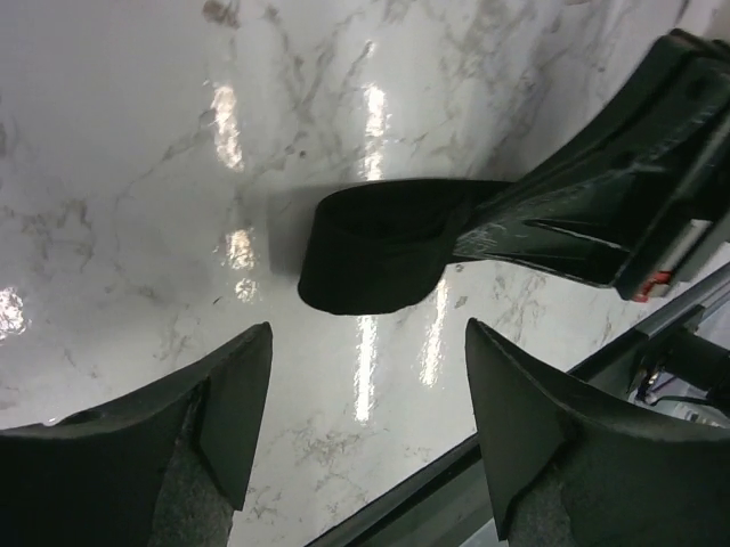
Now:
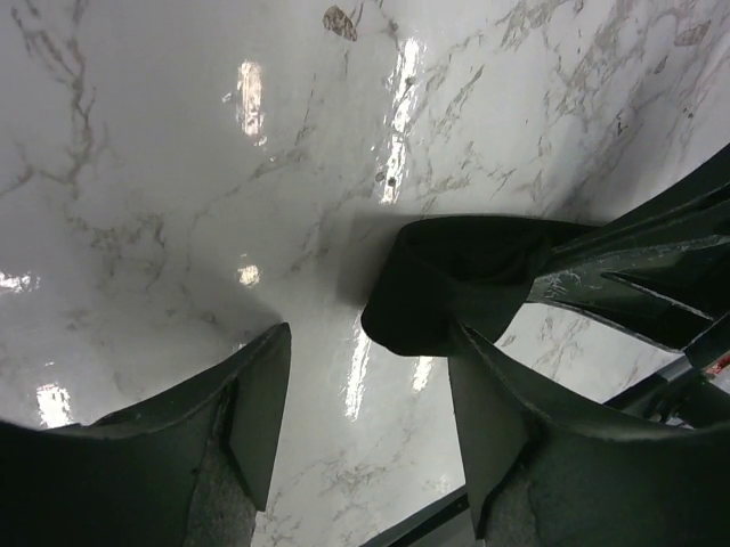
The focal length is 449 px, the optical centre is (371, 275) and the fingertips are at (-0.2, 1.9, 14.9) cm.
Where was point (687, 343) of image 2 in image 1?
[613, 277]
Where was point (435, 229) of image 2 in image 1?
[355, 198]
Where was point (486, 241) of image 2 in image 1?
[407, 202]
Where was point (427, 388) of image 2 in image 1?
[382, 353]
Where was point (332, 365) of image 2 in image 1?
[279, 333]
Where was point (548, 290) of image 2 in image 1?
[478, 243]
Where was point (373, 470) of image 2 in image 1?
[346, 437]
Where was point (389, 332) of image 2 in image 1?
[329, 300]
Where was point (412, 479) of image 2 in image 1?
[390, 446]
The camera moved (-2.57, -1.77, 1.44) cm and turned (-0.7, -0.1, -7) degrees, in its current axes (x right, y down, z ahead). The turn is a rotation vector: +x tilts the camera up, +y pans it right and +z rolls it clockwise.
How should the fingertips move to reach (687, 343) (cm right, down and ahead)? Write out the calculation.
Match in image 1: (613, 277)
Lens distortion: small
Without the rotation = (613, 277) rotated by (0.7, 0.1, 7) degrees = (612, 301)
Parallax in x = 612 - 687 = -75 px
Pixels from centre = 612 - 371 = 241 px
Depth = (focal length × move right - pixels from centre × move ahead) / parallax = (449 × (-2.57) - 241 × 1.44) / (-75) = (-1153.93 - 347.04) / (-75) = -1500.97 / (-75) = 20.0 cm
Right of the camera ≈ 14.3 cm
Down from the camera ≈ 3.1 cm
From the fingertips = (right, down, depth) - fingertips = (14.3, 3.1, 20.0) - (-0.2, 1.9, 14.9) = (14.5, 1.2, 5.1) cm
Between the fingers? no
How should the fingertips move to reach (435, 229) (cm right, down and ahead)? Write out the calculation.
Match in image 1: (355, 198)
Lens distortion: small
Without the rotation = (355, 198) rotated by (0.7, 0.1, 7) degrees = (366, 191)
Parallax in x = 366 - 435 = -69 px
Pixels from centre = 366 - 371 = -5 px
Depth = (focal length × move right - pixels from centre × move ahead) / parallax = (449 × (-2.57) - (-5) × 1.44) / (-69) = (-1153.93 - (-7.2)) / (-69) = -1146.73 / (-69) = 16.6 cm
Right of the camera = (x - centre x) × depth / focal length = (435 - 371) × 16.6 / 449 = 2.4 cm
Down from the camera = (y - centre y) × depth / focal length = (229 - 275) × 16.6 / 449 = -1.7 cm
From the fingertips = (right, down, depth) - fingertips = (2.4, -1.7, 16.6) - (-0.2, 1.9, 14.9) = (2.6, -3.6, 1.7) cm
Between the fingers? no
